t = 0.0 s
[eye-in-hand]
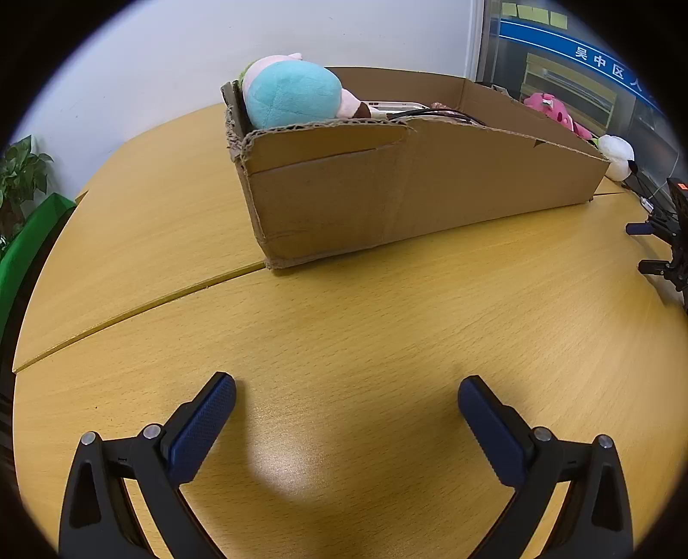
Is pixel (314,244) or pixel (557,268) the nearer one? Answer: Pixel (314,244).
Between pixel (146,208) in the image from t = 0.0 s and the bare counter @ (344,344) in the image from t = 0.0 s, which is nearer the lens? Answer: The bare counter @ (344,344) in the image from t = 0.0 s.
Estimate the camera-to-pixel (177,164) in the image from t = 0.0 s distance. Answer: 0.266 m.
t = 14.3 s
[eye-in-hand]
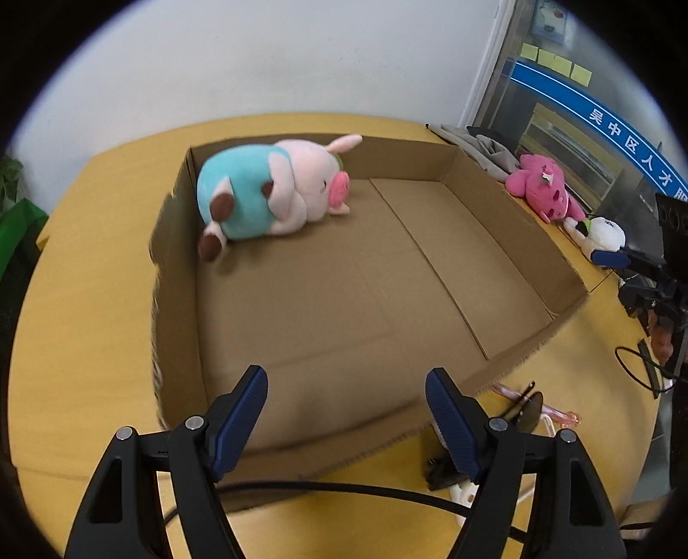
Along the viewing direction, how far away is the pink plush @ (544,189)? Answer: 0.421 m.
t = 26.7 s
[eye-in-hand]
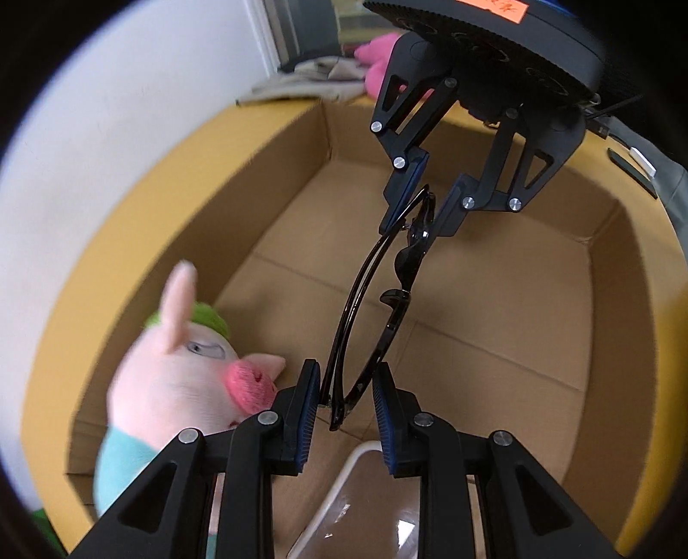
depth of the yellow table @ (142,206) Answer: 0.334 m.
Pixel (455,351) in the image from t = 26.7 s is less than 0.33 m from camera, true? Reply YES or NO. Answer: YES.
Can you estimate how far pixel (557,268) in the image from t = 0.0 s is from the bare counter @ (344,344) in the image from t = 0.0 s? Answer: 0.184 m.
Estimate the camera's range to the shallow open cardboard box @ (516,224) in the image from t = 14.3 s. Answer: 0.314 m.
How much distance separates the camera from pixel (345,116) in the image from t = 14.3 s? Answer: 0.611 m.
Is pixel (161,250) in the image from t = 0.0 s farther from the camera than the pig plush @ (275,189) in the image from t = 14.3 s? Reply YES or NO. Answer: NO.
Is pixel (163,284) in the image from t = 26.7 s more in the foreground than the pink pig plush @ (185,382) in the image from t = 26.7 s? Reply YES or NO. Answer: NO.
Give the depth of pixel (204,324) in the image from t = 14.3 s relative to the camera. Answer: 0.192 m.
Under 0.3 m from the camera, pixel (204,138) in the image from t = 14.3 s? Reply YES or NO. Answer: NO.
